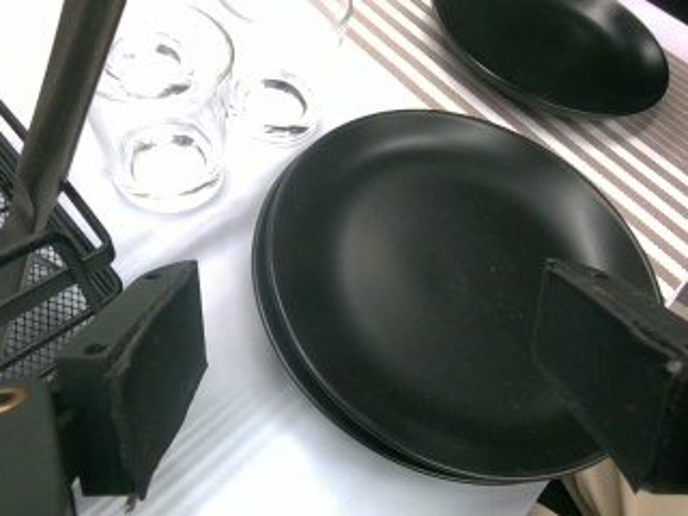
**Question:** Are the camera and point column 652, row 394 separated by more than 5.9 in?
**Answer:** No

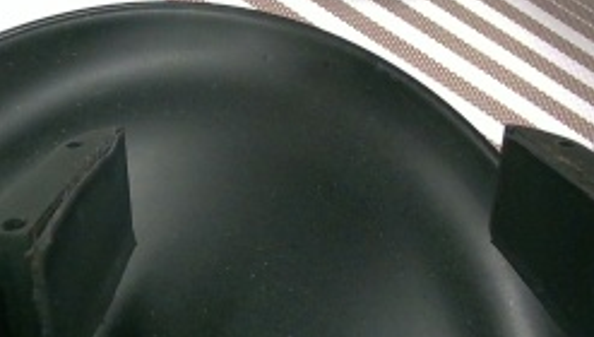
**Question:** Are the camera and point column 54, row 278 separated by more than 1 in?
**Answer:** Yes

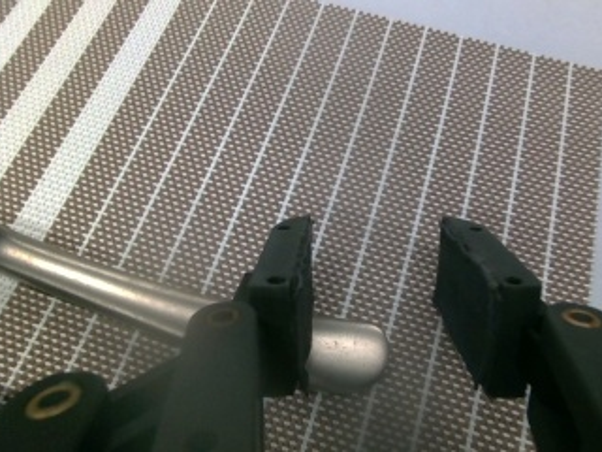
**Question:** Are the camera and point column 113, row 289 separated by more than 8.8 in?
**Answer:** No

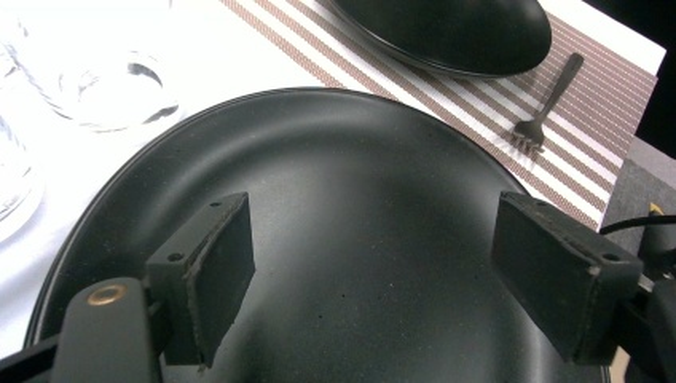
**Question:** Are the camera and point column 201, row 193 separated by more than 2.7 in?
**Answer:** Yes

